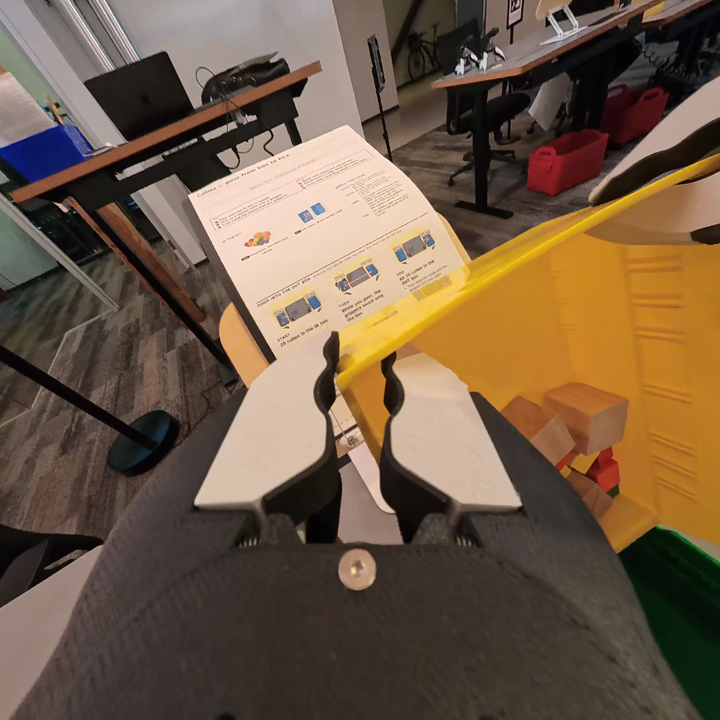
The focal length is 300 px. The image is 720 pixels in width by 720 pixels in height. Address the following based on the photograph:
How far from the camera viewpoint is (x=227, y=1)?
2.990 metres

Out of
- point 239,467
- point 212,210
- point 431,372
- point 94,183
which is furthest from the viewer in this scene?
point 94,183

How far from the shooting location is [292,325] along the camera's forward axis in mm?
379

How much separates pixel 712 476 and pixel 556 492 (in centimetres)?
25.0

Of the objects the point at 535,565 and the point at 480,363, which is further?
the point at 480,363

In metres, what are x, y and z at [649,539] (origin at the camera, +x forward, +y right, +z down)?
(0.301, 0.289, 0.179)

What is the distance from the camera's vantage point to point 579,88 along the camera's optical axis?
233.4 centimetres

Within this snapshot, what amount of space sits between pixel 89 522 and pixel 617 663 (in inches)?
84.71

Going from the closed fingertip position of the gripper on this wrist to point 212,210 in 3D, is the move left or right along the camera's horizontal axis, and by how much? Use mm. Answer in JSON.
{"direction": "left", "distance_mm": 214}

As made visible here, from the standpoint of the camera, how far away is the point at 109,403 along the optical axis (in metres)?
2.158

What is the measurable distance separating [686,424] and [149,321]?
3.559 m

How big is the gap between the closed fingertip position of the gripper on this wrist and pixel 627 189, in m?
0.161

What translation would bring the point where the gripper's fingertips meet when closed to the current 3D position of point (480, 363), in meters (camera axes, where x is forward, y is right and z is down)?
(0.086, 0.091, 0.013)

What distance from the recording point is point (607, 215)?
0.406 ft

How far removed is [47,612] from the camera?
0.522m

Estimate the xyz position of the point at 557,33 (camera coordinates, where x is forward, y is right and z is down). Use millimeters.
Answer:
(1910, 1250, -2061)

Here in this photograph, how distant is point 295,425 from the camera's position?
80 mm

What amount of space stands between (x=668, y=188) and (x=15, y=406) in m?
3.879

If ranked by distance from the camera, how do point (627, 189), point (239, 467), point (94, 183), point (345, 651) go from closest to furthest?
point (345, 651) → point (239, 467) → point (627, 189) → point (94, 183)

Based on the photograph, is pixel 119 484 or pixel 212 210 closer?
pixel 212 210

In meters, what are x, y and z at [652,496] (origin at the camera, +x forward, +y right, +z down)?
(0.249, 0.241, 0.113)

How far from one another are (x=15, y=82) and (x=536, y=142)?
386.2cm

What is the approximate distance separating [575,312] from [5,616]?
39.09 inches

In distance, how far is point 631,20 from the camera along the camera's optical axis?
1.828 m

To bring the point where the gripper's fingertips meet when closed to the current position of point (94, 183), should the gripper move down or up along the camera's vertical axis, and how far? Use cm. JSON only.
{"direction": "up", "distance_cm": 63.7}

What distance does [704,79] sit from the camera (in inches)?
105.08

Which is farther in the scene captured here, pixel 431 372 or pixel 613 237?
pixel 613 237
